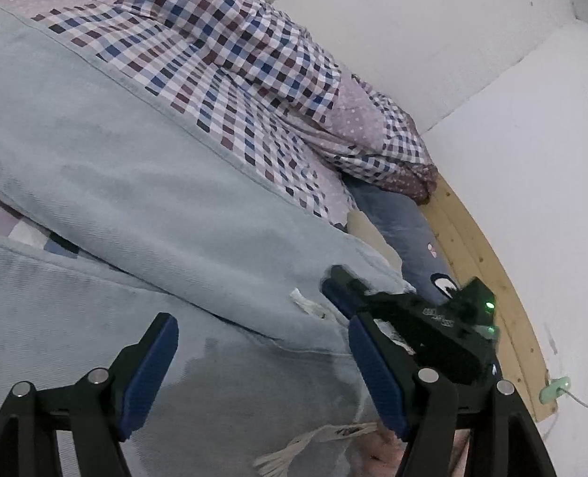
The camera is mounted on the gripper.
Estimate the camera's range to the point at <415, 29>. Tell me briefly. Close to 101.3 centimeters.
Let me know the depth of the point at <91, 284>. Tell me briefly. Close to 13.8 centimeters.
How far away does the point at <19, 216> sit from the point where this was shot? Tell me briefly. 12.5 centimeters or so.
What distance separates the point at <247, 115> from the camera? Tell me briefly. Roughly 58.4 centimeters.
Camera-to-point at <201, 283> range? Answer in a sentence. I'd say 19.5 centimeters.
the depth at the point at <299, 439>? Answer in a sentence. That's 18.4 centimeters.
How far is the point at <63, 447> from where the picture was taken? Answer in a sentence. That's 7.6 centimeters.
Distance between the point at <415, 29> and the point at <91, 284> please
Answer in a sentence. They're about 151.2 centimeters apart.
